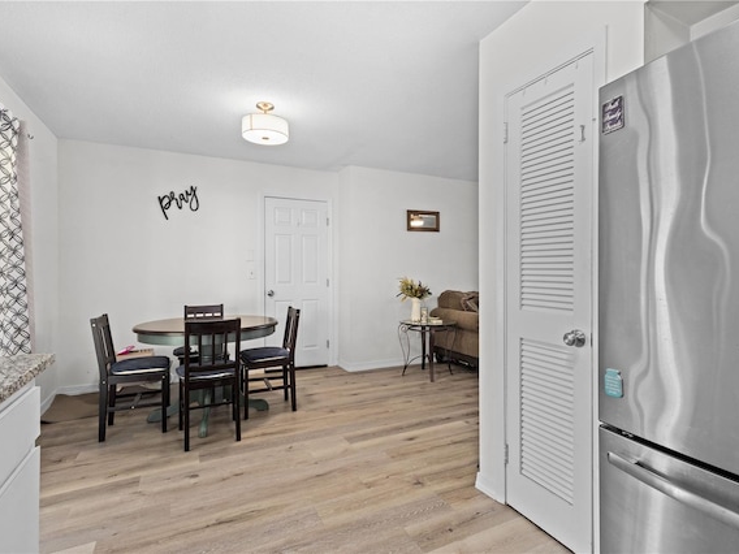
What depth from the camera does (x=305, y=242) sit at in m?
5.25

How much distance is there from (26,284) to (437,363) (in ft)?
14.0

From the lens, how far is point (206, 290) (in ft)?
15.5

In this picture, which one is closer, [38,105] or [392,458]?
[392,458]

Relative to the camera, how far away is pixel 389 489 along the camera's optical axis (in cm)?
230

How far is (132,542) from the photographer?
6.19 feet

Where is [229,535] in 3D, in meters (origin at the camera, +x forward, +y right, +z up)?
(1.94, -0.64, -1.19)

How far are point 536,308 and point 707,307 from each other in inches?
42.1

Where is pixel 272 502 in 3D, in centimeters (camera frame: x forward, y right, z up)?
(220, -51, -118)

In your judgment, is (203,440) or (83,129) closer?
(203,440)

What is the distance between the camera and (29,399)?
1174mm

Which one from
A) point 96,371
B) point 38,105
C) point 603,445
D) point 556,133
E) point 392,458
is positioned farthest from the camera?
point 96,371

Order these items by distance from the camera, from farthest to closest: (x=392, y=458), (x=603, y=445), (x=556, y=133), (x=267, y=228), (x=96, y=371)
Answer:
(x=267, y=228) > (x=96, y=371) > (x=392, y=458) > (x=556, y=133) > (x=603, y=445)

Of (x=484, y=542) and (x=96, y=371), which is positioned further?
(x=96, y=371)

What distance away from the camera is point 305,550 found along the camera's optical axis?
5.97 ft

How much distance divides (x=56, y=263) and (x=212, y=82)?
2576 millimetres

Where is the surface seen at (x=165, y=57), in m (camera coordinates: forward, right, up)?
(2.52, -1.22, 1.31)

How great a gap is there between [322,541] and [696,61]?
2.13 meters

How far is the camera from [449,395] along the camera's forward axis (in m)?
4.02

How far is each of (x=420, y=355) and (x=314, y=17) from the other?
4.29m

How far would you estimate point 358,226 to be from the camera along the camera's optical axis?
16.8 ft

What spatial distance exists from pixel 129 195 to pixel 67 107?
1.17 m

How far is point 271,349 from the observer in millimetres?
3682
